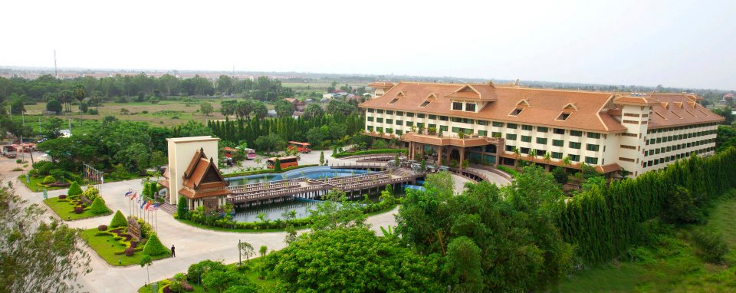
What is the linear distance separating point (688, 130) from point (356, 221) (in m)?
50.5

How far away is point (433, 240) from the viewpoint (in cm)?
2672

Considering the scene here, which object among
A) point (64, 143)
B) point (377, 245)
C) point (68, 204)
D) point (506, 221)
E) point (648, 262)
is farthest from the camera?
point (64, 143)

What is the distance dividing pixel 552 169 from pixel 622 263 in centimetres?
2165

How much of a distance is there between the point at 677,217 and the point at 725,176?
14621 millimetres

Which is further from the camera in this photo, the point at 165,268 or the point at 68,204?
the point at 68,204

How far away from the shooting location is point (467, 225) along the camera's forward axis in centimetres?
2594

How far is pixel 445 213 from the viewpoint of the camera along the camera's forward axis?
2753 centimetres

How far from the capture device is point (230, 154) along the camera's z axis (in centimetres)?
6347

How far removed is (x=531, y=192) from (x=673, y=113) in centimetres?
3838

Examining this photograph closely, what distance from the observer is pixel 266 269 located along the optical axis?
24328 mm

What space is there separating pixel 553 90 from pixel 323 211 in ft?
130

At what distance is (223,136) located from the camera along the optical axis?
229ft

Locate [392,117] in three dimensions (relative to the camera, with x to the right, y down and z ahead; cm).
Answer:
(324, -385, 7244)

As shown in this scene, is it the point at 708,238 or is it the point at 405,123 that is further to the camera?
the point at 405,123

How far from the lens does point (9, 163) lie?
60.2 meters

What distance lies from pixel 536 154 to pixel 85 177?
46.1 metres

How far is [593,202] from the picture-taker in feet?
116

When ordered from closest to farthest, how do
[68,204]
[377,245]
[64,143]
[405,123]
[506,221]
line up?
1. [377,245]
2. [506,221]
3. [68,204]
4. [64,143]
5. [405,123]

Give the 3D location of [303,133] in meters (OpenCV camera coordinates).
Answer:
(-9.13, -1.91, 77.12)

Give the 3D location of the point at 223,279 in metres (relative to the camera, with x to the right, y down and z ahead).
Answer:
(-6.71, 6.18, 25.12)

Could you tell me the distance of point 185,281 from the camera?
2836cm

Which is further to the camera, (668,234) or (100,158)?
(100,158)
